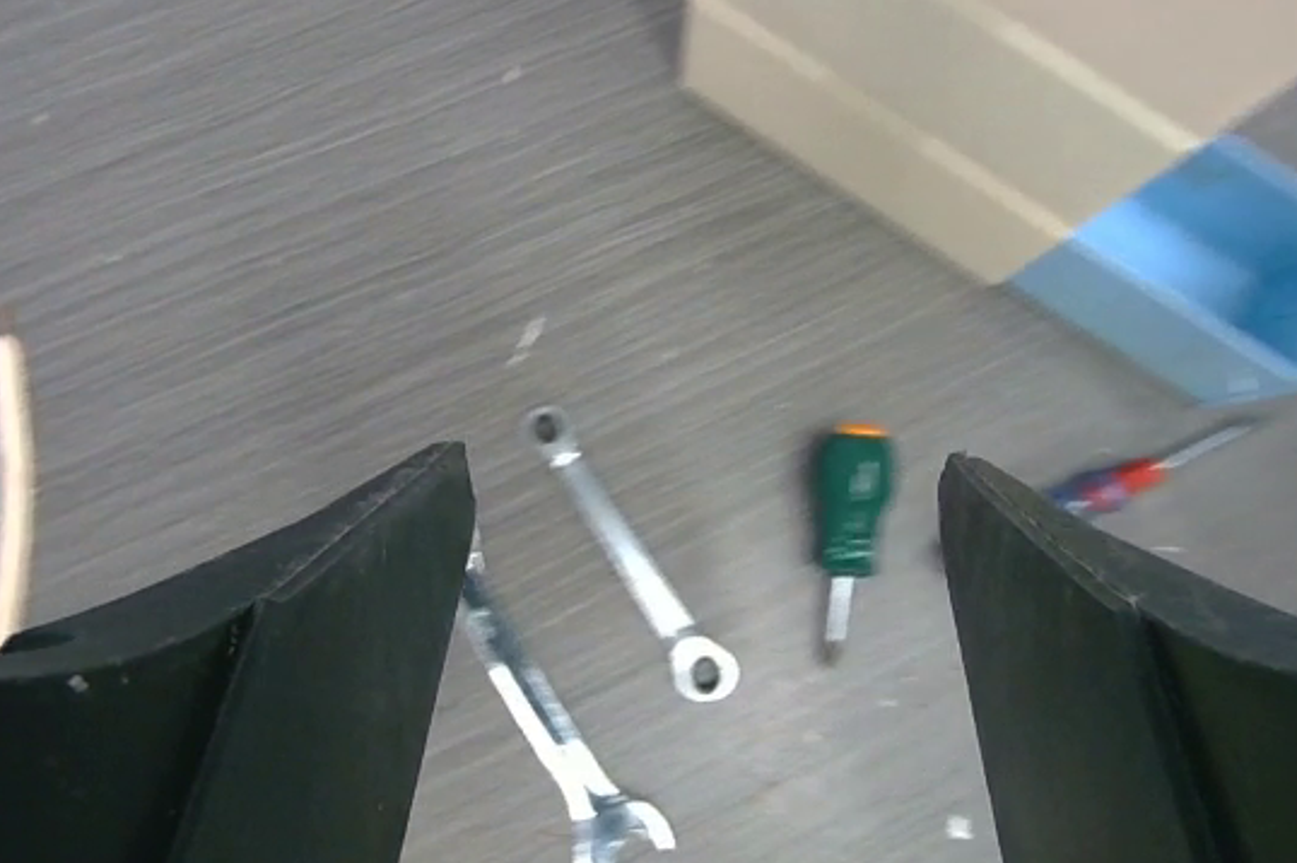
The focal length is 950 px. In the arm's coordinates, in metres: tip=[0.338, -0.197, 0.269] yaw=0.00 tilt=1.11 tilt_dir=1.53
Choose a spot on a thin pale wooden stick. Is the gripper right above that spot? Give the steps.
Thin pale wooden stick: at (6, 379)
Spot straight below the gripper: (658, 539)
Error right in the picture ≈ -0.266 m
Error up in the picture ≈ 0.058 m
Picture right, in the arm's axes = (cos(yaw), sin(yaw)) = (cos(0.00), sin(0.00)) = (1.000, 0.000)
Picture up, in the arm's axes = (-sin(yaw), cos(yaw)) = (0.000, 1.000)
Move = error right × picture right + error up × picture up = -0.266 × (1.000, 0.000) + 0.058 × (0.000, 1.000) = (-0.266, 0.058) m
Target = tip + move = (0.338, -0.197) + (-0.266, 0.058) = (0.072, -0.139) m
Distance to move = √((-0.266)² + 0.058²) = 0.272 m
Lined up (within 0.02 m)? 0.272 ≥ 0.02, so no
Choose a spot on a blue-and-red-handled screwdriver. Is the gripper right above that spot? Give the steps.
Blue-and-red-handled screwdriver: at (1098, 490)
Spot straight below the gripper: (658, 539)
Error right in the picture ≈ 0.186 m
Error up in the picture ≈ 0.022 m
Picture right, in the arm's axes = (cos(yaw), sin(yaw)) = (cos(0.00), sin(0.00)) = (1.000, 0.000)
Picture up, in the arm's axes = (-sin(yaw), cos(yaw)) = (0.000, 1.000)
Move = error right × picture right + error up × picture up = 0.186 × (1.000, 0.000) + 0.022 × (0.000, 1.000) = (0.186, 0.022) m
Target = tip + move = (0.338, -0.197) + (0.186, 0.022) = (0.524, -0.175) m
Distance to move = √(0.186² + 0.022²) = 0.187 m
Lined up (within 0.02 m)? 0.187 ≥ 0.02, so no
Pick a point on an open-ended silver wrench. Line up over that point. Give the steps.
Open-ended silver wrench: at (707, 671)
Spot straight below the gripper: (658, 539)
Error right in the picture ≈ 0.021 m
Error up in the picture ≈ -0.053 m
Picture right, in the arm's axes = (cos(yaw), sin(yaw)) = (cos(0.00), sin(0.00)) = (1.000, 0.000)
Picture up, in the arm's axes = (-sin(yaw), cos(yaw)) = (0.000, 1.000)
Move = error right × picture right + error up × picture up = 0.021 × (1.000, 0.000) + (-0.053) × (0.000, 1.000) = (0.021, -0.053) m
Target = tip + move = (0.338, -0.197) + (0.021, -0.053) = (0.359, -0.250) m
Distance to move = √(0.021² + (-0.053)²) = 0.057 m
Already lined up (within 0.02 m)? 0.057 ≥ 0.02, so no
